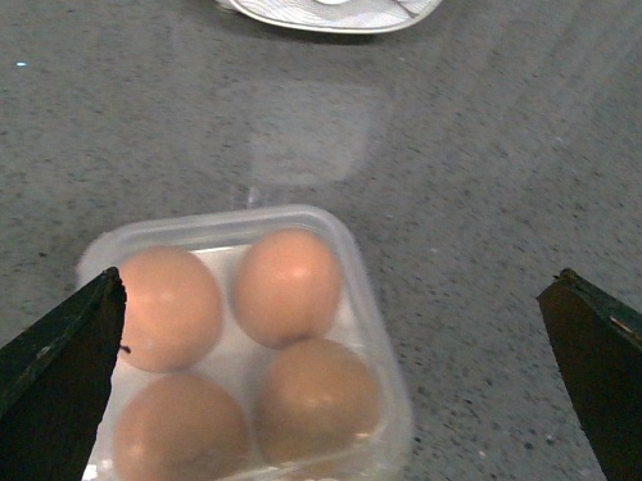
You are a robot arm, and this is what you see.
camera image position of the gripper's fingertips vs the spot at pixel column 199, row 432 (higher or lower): higher
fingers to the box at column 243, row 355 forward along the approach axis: 5.0 cm
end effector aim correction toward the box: 2.4 cm left, 7.6 cm down
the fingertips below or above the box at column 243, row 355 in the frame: above
